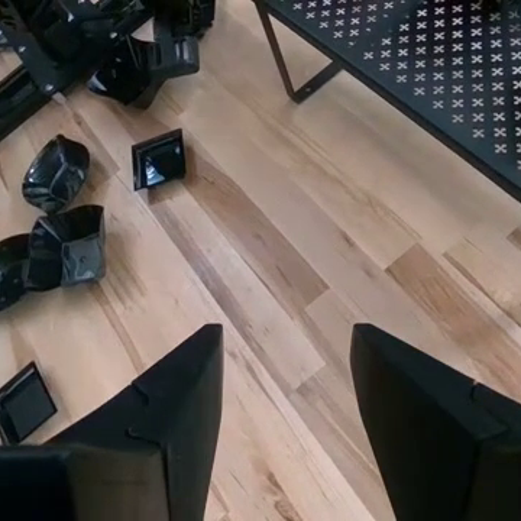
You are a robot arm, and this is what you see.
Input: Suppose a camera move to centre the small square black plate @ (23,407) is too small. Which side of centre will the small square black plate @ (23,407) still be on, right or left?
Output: Left
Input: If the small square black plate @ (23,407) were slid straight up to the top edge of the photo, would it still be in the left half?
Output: Yes
